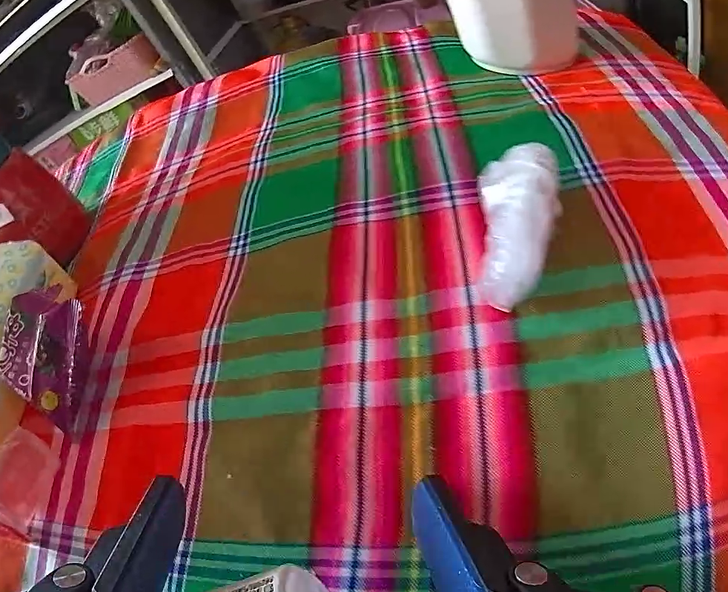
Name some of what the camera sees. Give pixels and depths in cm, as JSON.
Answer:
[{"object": "plaid tablecloth", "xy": [669, 392], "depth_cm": 11.2}]

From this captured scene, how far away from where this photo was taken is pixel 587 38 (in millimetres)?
244

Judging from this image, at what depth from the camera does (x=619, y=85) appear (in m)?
0.21

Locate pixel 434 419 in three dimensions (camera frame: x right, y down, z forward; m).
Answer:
(0.021, 0.036, 0.130)

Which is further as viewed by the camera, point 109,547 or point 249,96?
point 249,96

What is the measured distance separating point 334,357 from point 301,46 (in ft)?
3.76

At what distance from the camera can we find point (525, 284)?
13.2cm

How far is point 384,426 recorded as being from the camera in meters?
0.13

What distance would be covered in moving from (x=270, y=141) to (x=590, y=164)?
0.569ft

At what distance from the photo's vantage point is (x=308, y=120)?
0.26m

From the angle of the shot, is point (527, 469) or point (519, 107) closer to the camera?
point (527, 469)

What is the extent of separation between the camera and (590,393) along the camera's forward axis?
0.12 m

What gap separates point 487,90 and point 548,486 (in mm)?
204

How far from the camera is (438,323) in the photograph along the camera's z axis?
14.9 cm

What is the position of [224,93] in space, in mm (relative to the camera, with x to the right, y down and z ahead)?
(-97, -155, 309)

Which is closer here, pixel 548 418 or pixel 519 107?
pixel 548 418

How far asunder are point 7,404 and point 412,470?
0.19 metres

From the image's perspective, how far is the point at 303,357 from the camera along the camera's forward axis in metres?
0.16
